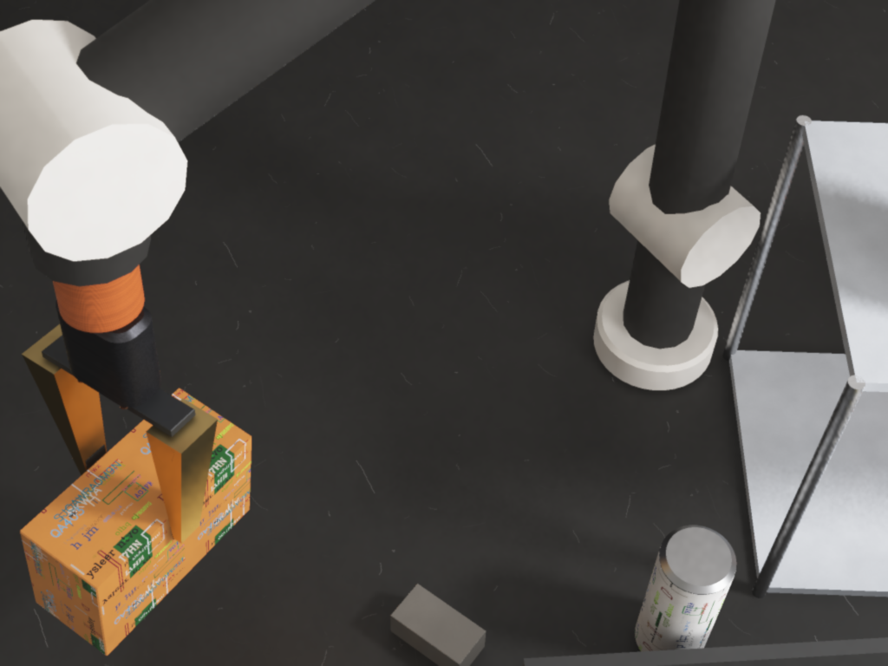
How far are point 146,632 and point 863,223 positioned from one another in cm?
60.5

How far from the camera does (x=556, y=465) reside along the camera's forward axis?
3.539 ft

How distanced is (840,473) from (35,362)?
25.79 inches

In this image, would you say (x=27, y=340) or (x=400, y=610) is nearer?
(x=400, y=610)

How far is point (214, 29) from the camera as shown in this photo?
1.975ft

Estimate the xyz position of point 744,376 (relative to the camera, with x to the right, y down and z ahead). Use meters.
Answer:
(0.264, 0.038, 1.127)

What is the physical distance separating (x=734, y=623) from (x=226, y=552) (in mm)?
403

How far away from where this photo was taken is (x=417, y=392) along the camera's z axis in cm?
112.2

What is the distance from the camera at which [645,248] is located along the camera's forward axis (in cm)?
103.4

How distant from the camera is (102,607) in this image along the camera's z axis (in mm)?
798

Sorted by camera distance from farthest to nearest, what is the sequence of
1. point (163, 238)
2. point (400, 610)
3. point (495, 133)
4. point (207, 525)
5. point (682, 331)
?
point (495, 133)
point (163, 238)
point (682, 331)
point (400, 610)
point (207, 525)

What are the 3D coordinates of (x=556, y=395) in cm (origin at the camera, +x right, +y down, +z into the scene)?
(9.8, 5.5, 112.2)

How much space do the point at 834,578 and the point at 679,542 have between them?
196 millimetres

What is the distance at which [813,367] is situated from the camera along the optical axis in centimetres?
113.4

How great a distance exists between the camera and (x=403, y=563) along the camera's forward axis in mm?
1021

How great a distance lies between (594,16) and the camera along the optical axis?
56.68 inches

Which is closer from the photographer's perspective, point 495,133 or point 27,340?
point 27,340
